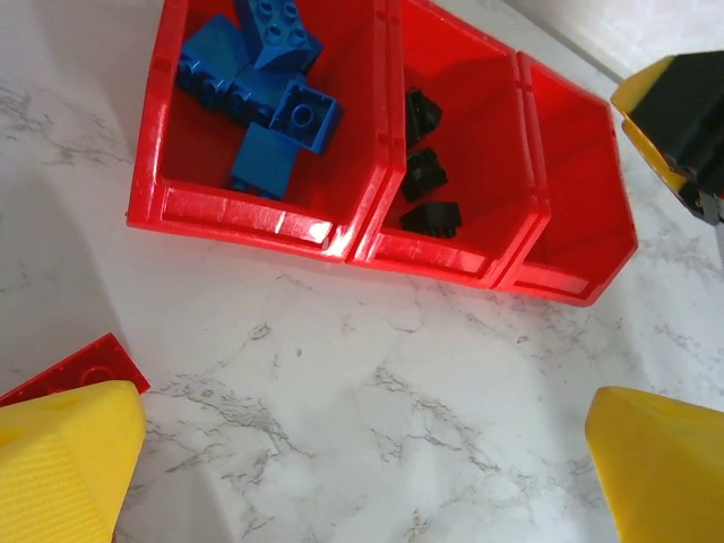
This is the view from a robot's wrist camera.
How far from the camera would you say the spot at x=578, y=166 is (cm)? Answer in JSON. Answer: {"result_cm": 40.3}
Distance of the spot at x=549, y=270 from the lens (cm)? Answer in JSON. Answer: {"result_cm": 34.1}
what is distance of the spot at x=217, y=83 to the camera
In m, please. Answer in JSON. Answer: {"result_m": 0.254}
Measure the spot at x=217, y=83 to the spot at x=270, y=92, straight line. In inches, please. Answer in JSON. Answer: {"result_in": 1.2}
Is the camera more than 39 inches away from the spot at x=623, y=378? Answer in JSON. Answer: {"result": false}
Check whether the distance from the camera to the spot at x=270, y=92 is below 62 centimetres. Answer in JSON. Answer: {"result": true}
